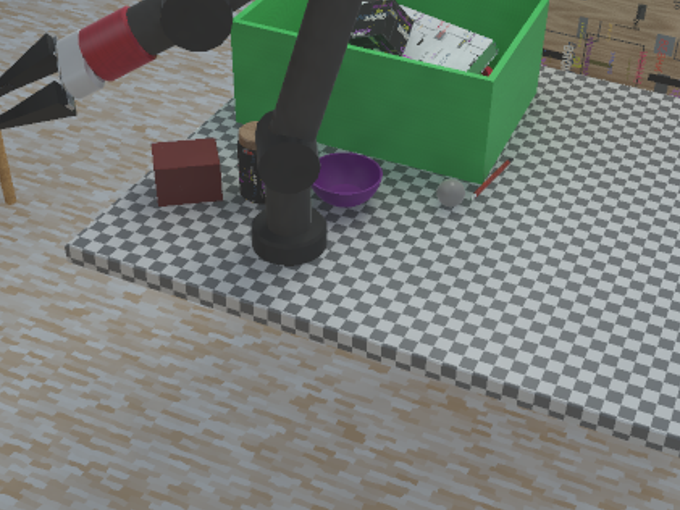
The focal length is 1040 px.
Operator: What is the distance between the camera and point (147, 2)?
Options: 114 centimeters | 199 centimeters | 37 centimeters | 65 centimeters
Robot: 114 centimeters
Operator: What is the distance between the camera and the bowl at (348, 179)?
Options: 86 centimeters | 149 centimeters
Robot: 149 centimeters
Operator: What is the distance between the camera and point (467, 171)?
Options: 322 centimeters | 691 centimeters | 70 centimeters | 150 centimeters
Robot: 150 centimeters
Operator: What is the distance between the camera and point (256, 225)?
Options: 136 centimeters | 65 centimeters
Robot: 136 centimeters
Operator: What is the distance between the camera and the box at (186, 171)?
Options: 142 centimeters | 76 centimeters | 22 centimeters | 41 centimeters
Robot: 142 centimeters
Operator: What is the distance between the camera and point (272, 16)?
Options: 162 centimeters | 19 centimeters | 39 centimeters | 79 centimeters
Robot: 162 centimeters
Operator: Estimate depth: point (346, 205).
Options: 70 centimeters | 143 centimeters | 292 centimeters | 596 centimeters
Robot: 143 centimeters
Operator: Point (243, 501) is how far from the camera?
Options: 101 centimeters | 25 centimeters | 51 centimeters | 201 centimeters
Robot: 201 centimeters
